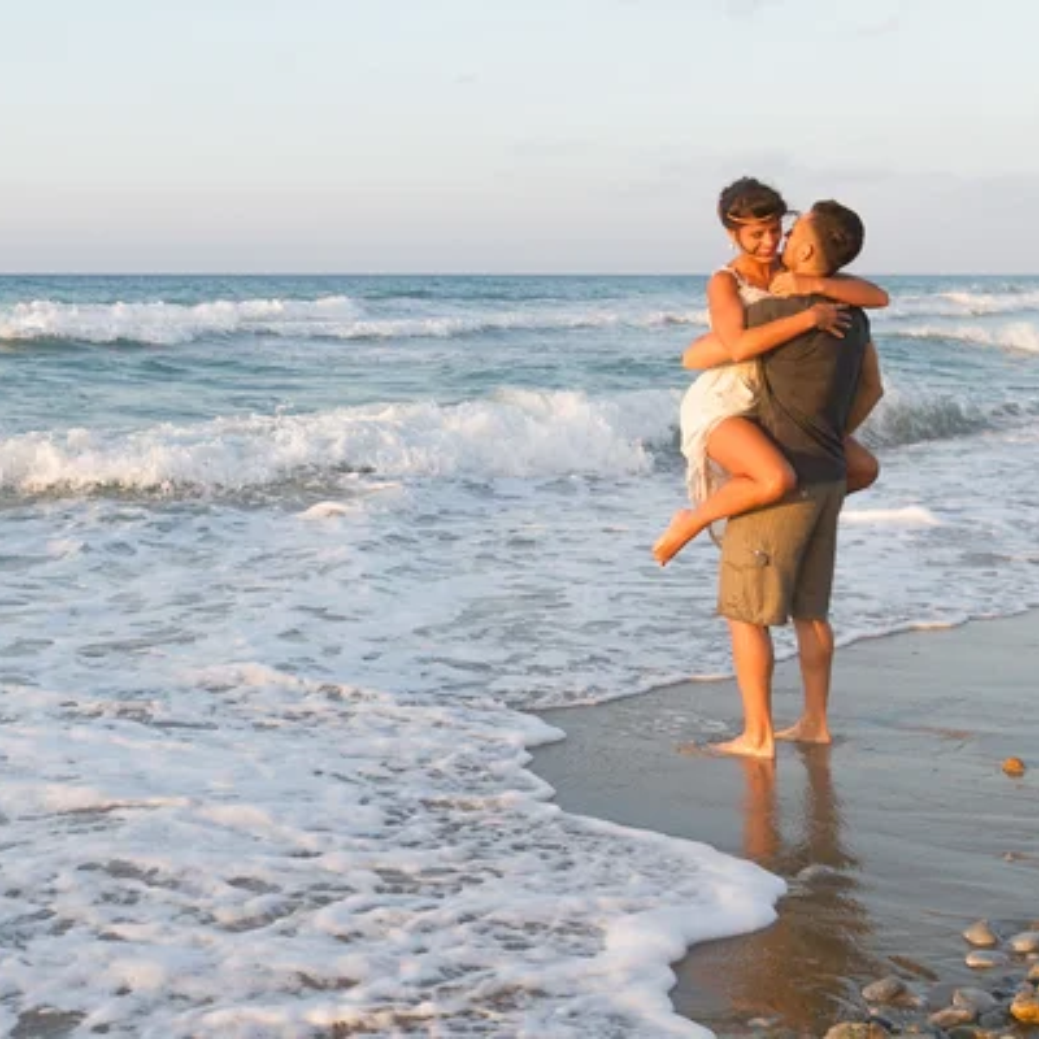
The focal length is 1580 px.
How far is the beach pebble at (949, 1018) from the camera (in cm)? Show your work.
Edge pixels: (929, 1021), (975, 1012)
Real size ≈ 9.6 cm
Size in pixels = √((975 - 929)² + (1021 - 1012)²) = 47 px
Depth = focal length × real size / size in pixels = 1580 × 9.6 / 47 = 322.7 cm
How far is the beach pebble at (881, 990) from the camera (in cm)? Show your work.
Edge pixels: (864, 998), (903, 983)
Real size ≈ 8.9 cm
Size in pixels = √((903 - 864)² + (998 - 983)²) = 42 px
Depth = focal length × real size / size in pixels = 1580 × 8.9 / 42 = 334.8 cm
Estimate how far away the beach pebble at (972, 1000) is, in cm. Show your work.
Edge pixels: (951, 996), (1000, 1004)
Real size ≈ 10.2 cm
Size in pixels = √((1000 - 951)² + (1004 - 996)²) = 50 px
Depth = focal length × real size / size in pixels = 1580 × 10.2 / 50 = 322.3 cm
